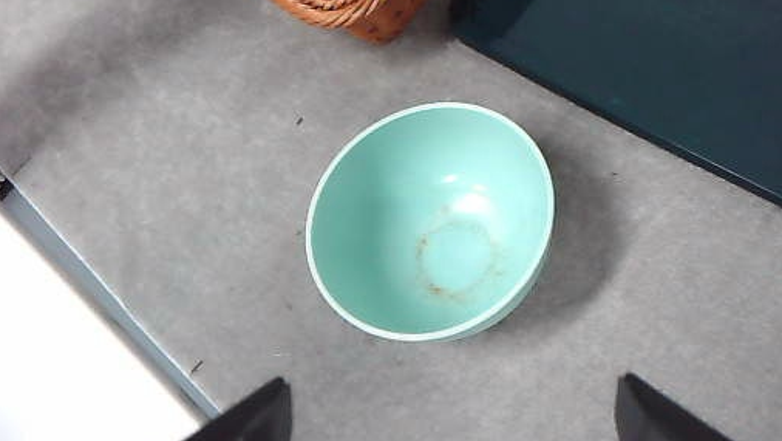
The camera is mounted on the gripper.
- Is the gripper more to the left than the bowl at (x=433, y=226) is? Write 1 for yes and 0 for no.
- 0
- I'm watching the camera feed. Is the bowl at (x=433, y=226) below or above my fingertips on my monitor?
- above
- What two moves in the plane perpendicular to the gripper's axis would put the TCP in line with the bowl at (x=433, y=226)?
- left by 0.4 in; down by 2.5 in
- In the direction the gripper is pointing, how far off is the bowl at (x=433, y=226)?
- 9.9 in
